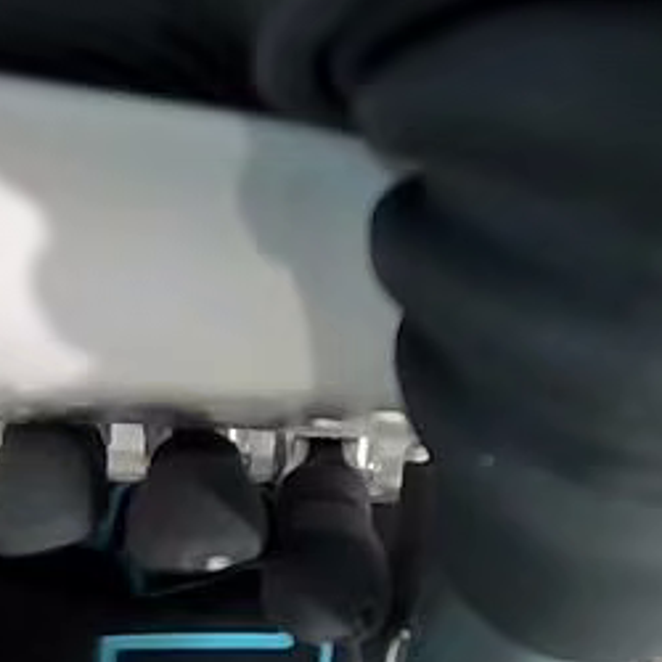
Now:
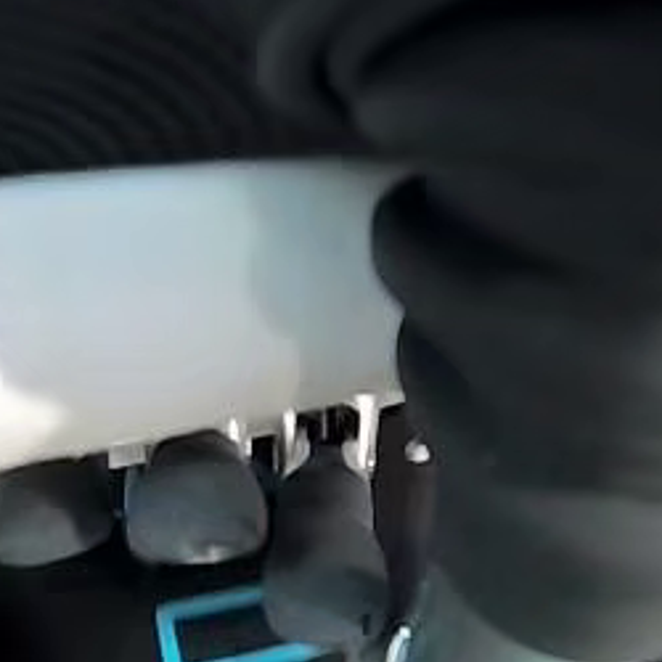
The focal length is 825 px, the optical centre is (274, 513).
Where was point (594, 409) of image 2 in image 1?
on the gripper
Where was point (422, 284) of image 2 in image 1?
on the gripper
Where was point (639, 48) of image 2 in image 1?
on the gripper
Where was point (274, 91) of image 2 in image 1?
on the gripper
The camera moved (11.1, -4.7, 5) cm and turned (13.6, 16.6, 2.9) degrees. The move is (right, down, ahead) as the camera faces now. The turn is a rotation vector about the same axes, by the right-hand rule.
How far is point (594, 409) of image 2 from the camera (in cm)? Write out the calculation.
Match in image 1: it moves with the camera, so can't triangulate
Estimated depth ≈ 5.4 cm
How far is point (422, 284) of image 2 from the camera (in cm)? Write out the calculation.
Match in image 1: it moves with the camera, so can't triangulate
Estimated depth ≈ 6.0 cm
